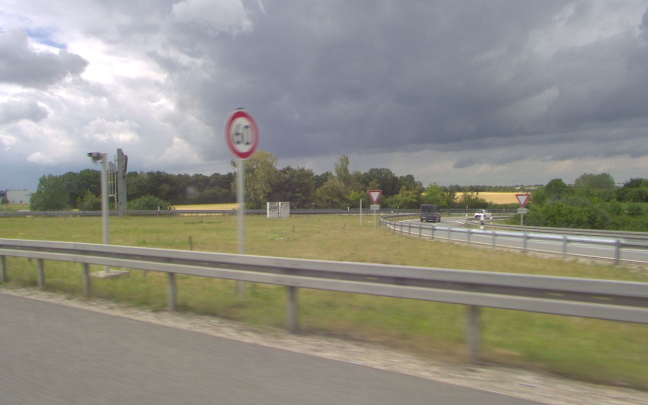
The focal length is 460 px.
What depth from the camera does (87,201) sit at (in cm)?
6086

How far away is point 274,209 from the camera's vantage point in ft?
192

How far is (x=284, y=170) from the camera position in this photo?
254 ft

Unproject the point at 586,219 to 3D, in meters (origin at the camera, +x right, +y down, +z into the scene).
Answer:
(38.06, 2.38, 69.22)

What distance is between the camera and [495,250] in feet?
65.4

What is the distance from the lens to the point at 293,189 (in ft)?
255

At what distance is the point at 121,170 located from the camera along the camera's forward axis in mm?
50708

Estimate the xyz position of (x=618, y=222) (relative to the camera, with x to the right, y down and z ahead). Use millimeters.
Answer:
(49228, 3257, 80012)

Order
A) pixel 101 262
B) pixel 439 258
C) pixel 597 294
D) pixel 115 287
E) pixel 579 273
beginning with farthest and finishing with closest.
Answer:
pixel 439 258
pixel 579 273
pixel 597 294
pixel 115 287
pixel 101 262

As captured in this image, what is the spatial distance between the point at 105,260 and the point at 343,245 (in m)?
15.5

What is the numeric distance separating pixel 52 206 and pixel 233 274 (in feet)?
220

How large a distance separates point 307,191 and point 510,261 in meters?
62.5

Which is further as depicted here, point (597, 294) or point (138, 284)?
point (597, 294)

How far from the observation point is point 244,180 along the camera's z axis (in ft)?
240

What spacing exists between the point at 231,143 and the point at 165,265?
1.98m

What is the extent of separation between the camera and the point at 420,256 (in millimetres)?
16985

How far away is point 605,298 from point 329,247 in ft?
38.4

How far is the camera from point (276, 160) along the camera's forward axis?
7403 centimetres

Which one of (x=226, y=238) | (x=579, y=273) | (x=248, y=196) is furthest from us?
(x=248, y=196)

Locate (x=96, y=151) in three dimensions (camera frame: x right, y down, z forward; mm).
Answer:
(-4861, -1046, 9584)

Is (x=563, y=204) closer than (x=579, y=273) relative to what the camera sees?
No

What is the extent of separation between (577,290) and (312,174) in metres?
67.6

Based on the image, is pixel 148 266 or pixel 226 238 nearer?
pixel 148 266
